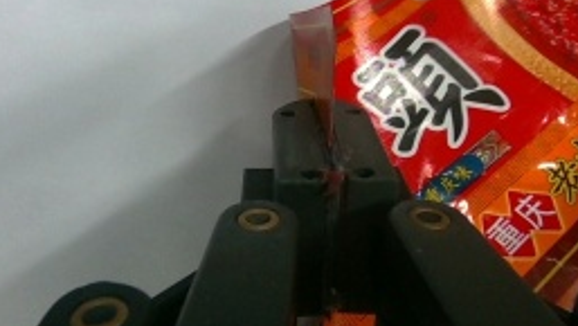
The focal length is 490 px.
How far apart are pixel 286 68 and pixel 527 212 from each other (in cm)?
6.8

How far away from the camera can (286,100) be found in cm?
12.3

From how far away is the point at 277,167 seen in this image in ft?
0.273

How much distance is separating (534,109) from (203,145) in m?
0.085

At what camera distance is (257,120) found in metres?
0.120

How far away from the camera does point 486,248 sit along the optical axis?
0.224ft

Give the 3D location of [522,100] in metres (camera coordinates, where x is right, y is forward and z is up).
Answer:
(0.060, 0.127, 0.016)

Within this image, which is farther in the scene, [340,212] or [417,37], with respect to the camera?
[417,37]

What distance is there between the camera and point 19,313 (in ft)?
0.317

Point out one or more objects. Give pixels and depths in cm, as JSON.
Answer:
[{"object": "red packet", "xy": [525, 82], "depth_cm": 12.9}]

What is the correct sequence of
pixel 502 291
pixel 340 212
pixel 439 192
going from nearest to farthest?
pixel 502 291 → pixel 340 212 → pixel 439 192

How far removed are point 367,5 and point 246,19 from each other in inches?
1.35

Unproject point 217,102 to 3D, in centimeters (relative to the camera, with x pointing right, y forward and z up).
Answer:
(-1.8, 11.9, 1.5)

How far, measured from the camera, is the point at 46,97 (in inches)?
4.33

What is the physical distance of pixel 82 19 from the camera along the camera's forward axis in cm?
11.8

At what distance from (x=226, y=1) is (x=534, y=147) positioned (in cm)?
8.8

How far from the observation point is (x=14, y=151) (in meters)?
0.105
